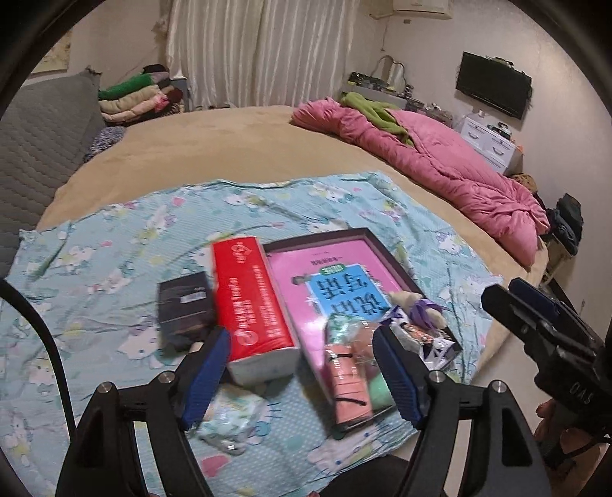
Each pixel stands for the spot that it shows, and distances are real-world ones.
Point (260, 146) and point (379, 94) are 239.6 centimetres apart.
Point (260, 146) has a depth from the camera of 79.6 centimetres.
Seen from the camera, point (399, 298) lies at a depth of 32.7 centimetres.
The depth of point (474, 320) is 35.8 centimetres.
As for point (379, 94) and point (157, 93), the farther away is point (379, 94).
Point (300, 417) lies at roughly 24.2 centimetres from the camera.
